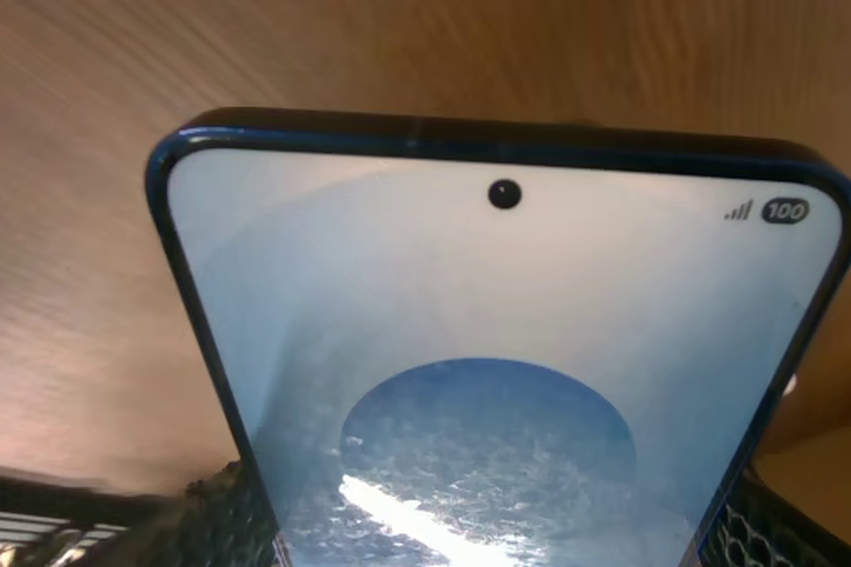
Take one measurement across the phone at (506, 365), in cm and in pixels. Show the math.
True span ≈ 7.3 cm
Endpoints: (203, 349), (786, 380)
Span in the image = sqrt((786 - 203)^2 + (380 - 349)^2) = 584 px
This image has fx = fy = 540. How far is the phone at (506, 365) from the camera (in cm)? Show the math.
Distance = focal length * true span / span in the image = 540 * 7.3 / 584 = 6.8 cm
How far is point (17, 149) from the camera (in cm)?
19.5
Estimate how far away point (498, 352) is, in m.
0.066
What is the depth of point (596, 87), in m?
0.233
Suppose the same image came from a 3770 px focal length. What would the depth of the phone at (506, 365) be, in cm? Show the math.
Distance = focal length * true span / span in the image = 3770 * 7.3 / 584 = 47.1 cm
